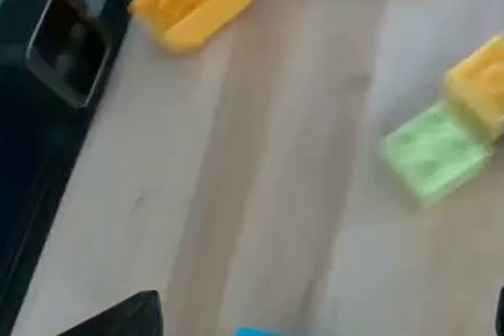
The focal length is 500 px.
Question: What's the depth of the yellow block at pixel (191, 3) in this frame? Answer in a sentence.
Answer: The yellow block at pixel (191, 3) appears at a camera distance of 24.7 cm.

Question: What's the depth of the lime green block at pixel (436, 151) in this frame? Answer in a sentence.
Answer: The lime green block at pixel (436, 151) appears at a camera distance of 20.3 cm.

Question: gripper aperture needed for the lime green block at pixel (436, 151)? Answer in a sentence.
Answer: A gripper closing on the lime green block at pixel (436, 151) needs an opening of about 3.3 cm.

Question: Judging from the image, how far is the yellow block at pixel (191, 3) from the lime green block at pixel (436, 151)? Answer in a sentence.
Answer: distance from the yellow block at pixel (191, 3) to the lime green block at pixel (436, 151) is roughly 14.3 cm

